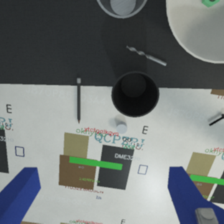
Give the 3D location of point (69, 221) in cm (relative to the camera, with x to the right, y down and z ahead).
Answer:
(-13.0, 33.9, 55.5)

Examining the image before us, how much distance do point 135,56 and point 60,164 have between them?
332 millimetres

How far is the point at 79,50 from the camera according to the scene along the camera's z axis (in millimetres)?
361

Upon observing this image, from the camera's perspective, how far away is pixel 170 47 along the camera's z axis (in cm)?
34.5

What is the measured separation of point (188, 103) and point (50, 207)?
0.488 m

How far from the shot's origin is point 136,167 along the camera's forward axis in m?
0.461

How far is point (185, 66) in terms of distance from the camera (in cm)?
35.7

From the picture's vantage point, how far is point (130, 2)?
1.047 ft

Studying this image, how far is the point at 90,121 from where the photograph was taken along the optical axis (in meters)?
0.420

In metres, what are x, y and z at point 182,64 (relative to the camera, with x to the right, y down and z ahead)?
(0.144, -0.097, 0.355)

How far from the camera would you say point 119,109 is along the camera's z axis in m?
0.321

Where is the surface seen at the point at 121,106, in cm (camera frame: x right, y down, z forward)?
(1.9, -1.0, 33.4)

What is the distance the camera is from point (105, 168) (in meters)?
0.468

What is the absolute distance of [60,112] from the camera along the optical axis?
16.44 inches
